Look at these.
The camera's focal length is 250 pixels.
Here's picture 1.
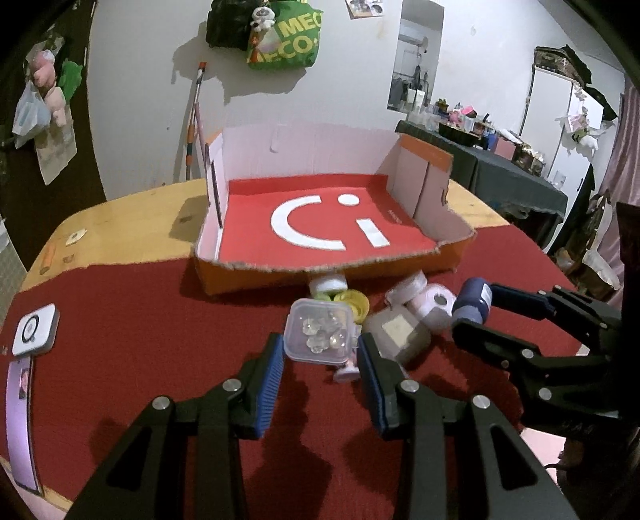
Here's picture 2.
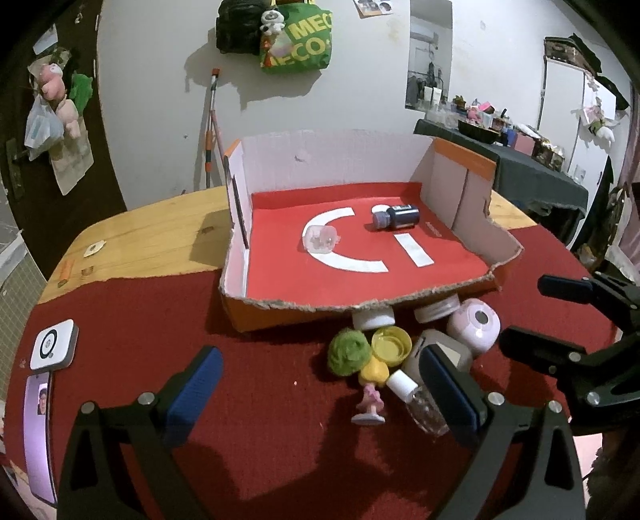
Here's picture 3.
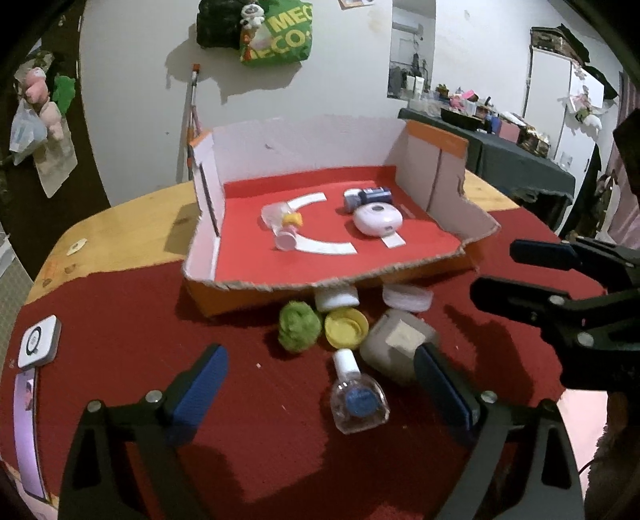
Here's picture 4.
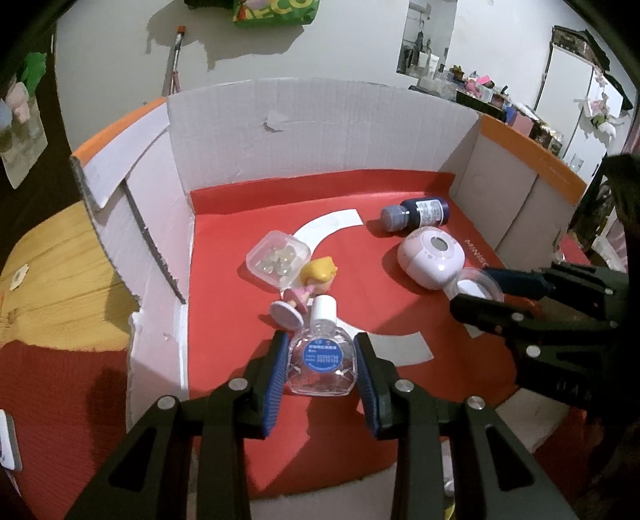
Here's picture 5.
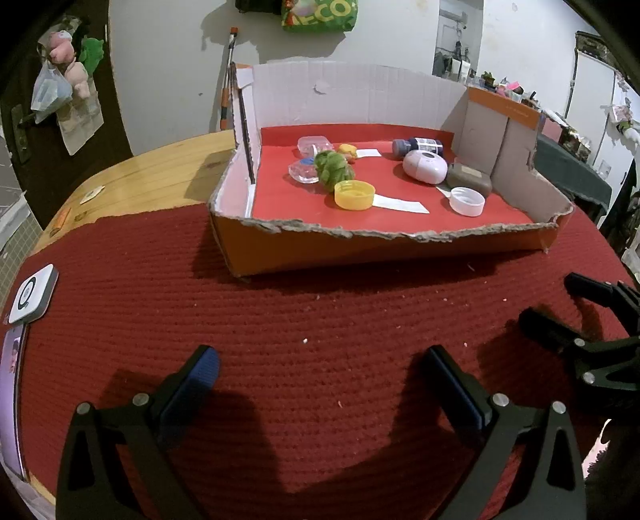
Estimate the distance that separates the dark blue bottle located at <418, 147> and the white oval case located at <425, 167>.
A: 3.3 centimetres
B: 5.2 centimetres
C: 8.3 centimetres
B
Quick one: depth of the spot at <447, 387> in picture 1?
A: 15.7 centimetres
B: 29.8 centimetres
A
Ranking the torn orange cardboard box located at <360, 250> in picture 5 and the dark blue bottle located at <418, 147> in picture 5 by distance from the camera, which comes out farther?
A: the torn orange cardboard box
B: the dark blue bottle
B
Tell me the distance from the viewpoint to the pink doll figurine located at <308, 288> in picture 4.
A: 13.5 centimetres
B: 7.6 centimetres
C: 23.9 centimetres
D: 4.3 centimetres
A
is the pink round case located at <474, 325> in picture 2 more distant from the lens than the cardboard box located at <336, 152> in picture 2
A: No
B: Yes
A
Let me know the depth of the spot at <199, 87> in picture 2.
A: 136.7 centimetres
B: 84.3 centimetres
B
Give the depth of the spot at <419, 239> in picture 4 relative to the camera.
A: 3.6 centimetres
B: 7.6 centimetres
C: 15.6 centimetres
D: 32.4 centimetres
C
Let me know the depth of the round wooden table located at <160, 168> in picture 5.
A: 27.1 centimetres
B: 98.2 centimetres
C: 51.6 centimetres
A
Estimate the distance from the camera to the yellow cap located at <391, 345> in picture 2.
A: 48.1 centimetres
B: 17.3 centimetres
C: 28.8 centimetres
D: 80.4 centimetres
B
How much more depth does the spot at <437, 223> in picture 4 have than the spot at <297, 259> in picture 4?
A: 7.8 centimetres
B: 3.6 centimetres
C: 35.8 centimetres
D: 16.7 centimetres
B
